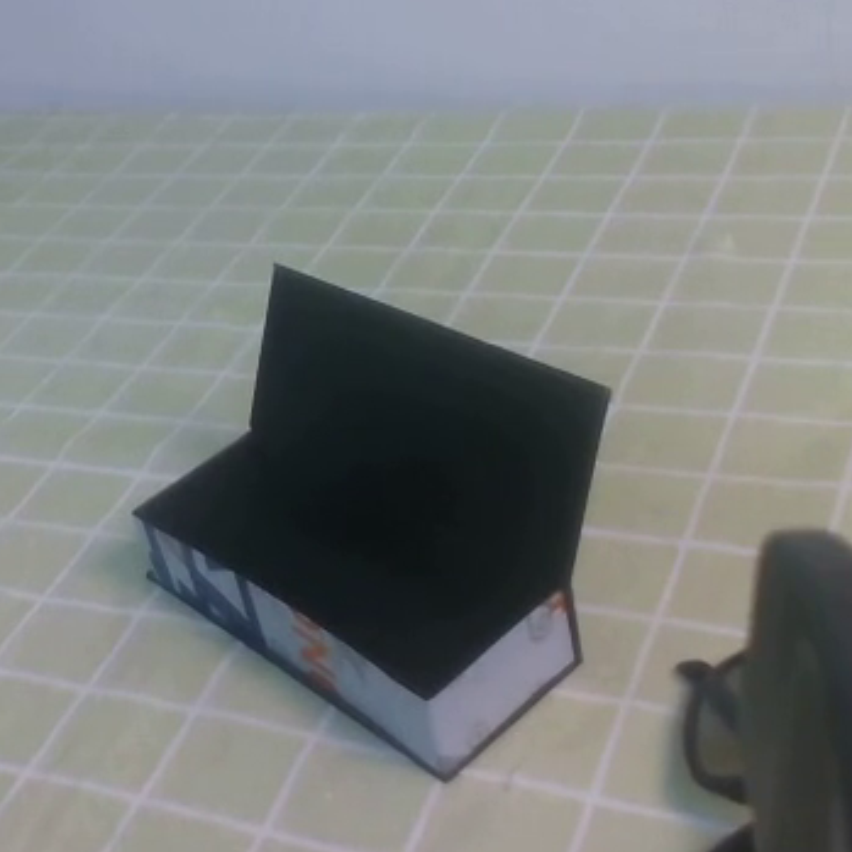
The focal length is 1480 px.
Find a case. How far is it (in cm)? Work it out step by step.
Position in the image: (382, 516)
Endpoints: (304, 680), (494, 347)
Size in the image = √((494 − 304)² + (680 − 347)²) = 383 px
Real size ≈ 13.8 cm
Distance from the camera = focal length × real size ÷ size in the image = 1480 × 13.8 ÷ 383 = 53.3 cm
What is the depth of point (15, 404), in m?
0.78
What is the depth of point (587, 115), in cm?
89.3
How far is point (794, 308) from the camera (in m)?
0.68
